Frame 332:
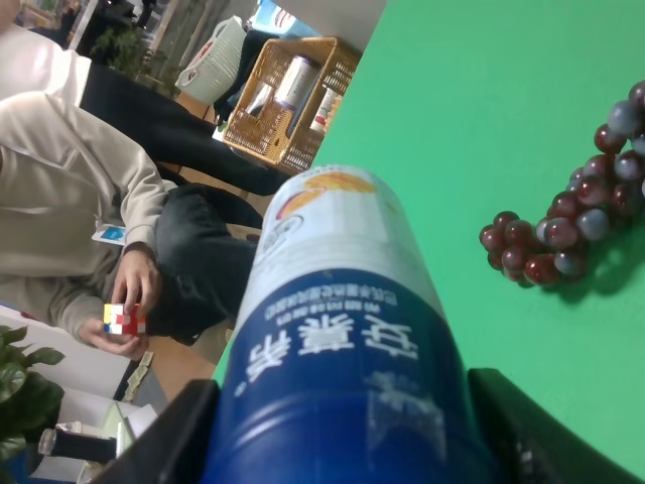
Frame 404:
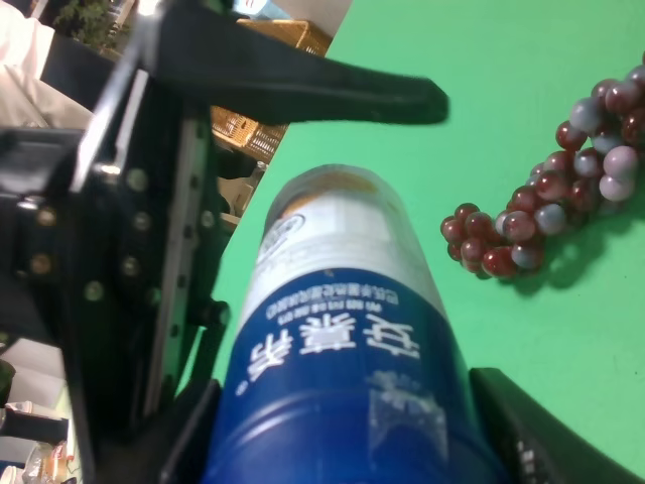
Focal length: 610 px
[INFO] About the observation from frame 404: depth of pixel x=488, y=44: 19 inches
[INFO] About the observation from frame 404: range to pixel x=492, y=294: 15 inches
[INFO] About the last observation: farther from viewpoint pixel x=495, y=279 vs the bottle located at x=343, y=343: pixel x=495, y=279
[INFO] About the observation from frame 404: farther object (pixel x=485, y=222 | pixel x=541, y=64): pixel x=541, y=64
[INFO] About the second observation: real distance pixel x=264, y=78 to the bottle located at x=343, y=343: 3 inches
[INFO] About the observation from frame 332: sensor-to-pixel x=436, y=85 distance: 22 inches
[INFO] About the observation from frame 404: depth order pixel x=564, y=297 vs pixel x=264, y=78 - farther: pixel x=564, y=297
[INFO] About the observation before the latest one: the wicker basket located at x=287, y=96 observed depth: 43 inches
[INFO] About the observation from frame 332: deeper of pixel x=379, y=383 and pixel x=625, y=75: pixel x=625, y=75
